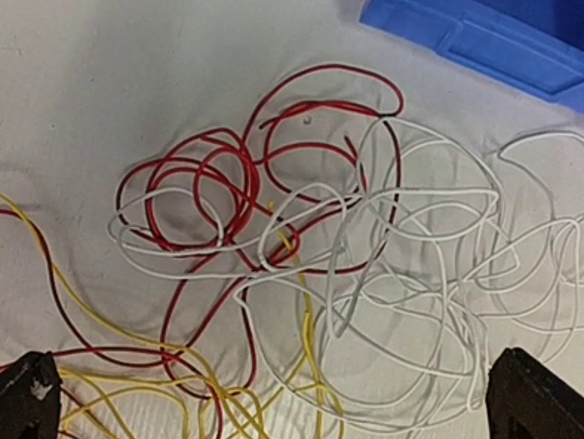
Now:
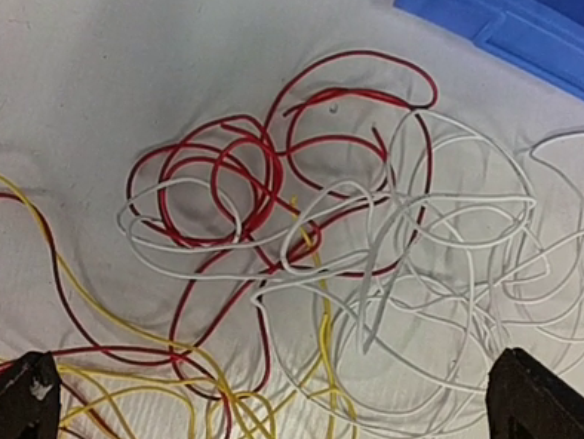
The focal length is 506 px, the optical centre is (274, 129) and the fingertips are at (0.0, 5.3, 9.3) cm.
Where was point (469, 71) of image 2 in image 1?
[435, 80]
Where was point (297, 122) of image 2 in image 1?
[273, 133]
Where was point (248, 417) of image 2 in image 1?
[240, 413]
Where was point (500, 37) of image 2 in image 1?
[460, 45]
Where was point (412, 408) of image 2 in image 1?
[396, 400]
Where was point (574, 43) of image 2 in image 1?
[531, 47]
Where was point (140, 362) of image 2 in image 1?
[133, 364]
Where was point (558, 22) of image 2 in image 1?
[514, 28]
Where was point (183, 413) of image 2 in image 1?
[176, 413]
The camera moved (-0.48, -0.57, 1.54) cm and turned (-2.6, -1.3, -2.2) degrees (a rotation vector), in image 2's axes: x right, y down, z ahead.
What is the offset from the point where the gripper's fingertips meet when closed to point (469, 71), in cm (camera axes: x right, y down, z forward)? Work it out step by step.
In image 1: (435, 80)
Lens distortion: too large to triangulate
Depth: about 23.9 cm
Right of the camera: about 9.7 cm
Down from the camera: about -2.9 cm
Offset = (right, down, depth) - fingertips = (9.7, -2.9, 23.9) - (0.0, 5.3, 9.3) = (9.7, -8.2, 14.6) cm
Between the fingers? no
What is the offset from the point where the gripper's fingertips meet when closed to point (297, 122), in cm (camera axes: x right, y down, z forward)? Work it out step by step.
In image 1: (273, 133)
Lens distortion: small
Without the rotation = (273, 133) rotated by (2.6, 1.3, 2.2) degrees = (285, 110)
Parallax in x = 285 - 297 = -12 px
Pixels from centre = 285 - 274 = 11 px
Depth = (focal length * move right - pixels from centre * move ahead) / parallax = (506 * (-0.48) - 11 * 1.54) / (-12) = (-242.88 - 16.94) / (-12) = -259.82 / (-12) = 21.7 cm
Right of the camera = (x - centre x) * depth / focal length = (297 - 274) * 21.7 / 506 = 1.0 cm
Down from the camera = (y - centre y) * depth / focal length = (122 - 129) * 21.7 / 506 = -0.3 cm
Offset = (right, down, depth) - fingertips = (1.0, -0.3, 21.7) - (0.0, 5.3, 9.3) = (1.0, -5.6, 12.4) cm
Between the fingers? no
